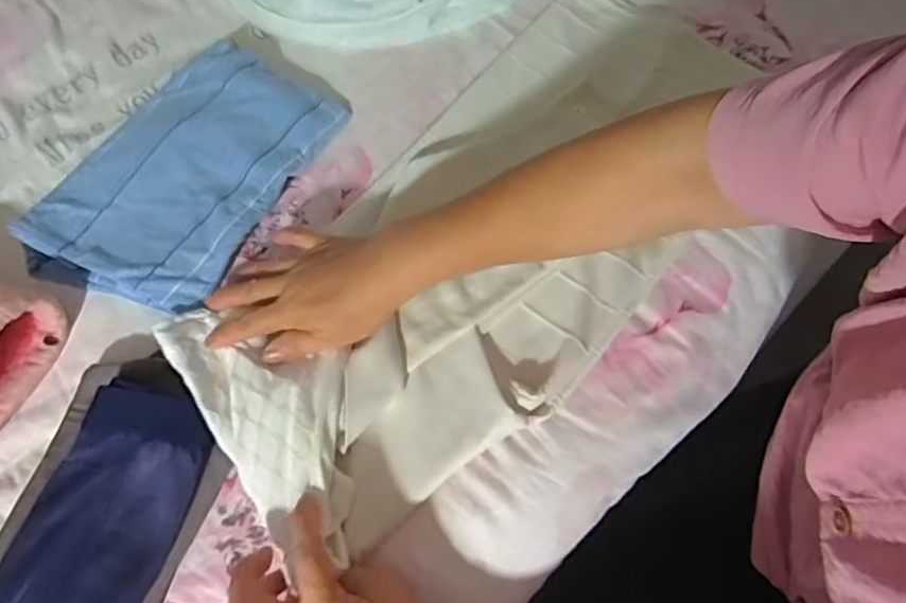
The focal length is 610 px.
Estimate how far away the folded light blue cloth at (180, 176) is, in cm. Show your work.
Edges: (81, 286), (305, 75)
Physical span ≈ 26.8 cm
Span in the image = √((305 − 81)² + (286 − 75)²) = 308 px
Depth = focal length × physical span / span in the image = 610 × 26.8 / 308 = 53.1 cm
